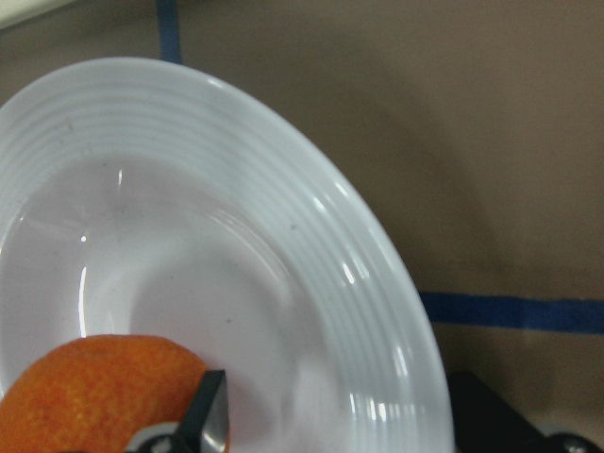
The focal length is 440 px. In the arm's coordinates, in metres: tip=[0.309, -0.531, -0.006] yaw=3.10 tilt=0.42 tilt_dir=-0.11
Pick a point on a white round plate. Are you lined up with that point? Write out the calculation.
White round plate: at (168, 209)
Spot straight below the gripper: (336, 385)
Error right in the image ≈ -0.054 m
Error up in the image ≈ 0.066 m
Image right, in the arm's axes = (cos(yaw), sin(yaw)) = (cos(3.10), sin(3.10)) = (-0.999, 0.042)
Image up, in the arm's axes = (-sin(yaw), cos(yaw)) = (-0.042, -0.999)
Move = error right × image right + error up × image up = -0.054 × (-0.999, 0.042) + 0.066 × (-0.042, -0.999) = (0.051, -0.068) m
Target = tip + move = (0.309, -0.531) + (0.051, -0.068) = (0.360, -0.599) m
Length of the move = √(0.051² + (-0.068)²) = 0.085 m
Lined up (within 0.02 m)? 0.085 ≥ 0.02, so no
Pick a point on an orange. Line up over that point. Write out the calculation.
Orange: at (101, 387)
Spot straight below the gripper: (336, 385)
Error right in the image ≈ -0.052 m
Error up in the image ≈ 0.015 m
Image right, in the arm's axes = (cos(yaw), sin(yaw)) = (cos(3.10), sin(3.10)) = (-0.999, 0.042)
Image up, in the arm's axes = (-sin(yaw), cos(yaw)) = (-0.042, -0.999)
Move = error right × image right + error up × image up = -0.052 × (-0.999, 0.042) + 0.015 × (-0.042, -0.999) = (0.051, -0.017) m
Target = tip + move = (0.309, -0.531) + (0.051, -0.017) = (0.360, -0.548) m
Length of the move = √(0.051² + (-0.017)²) = 0.054 m
Lined up before moving (within 0.02 m)? 0.054 ≥ 0.02, so no
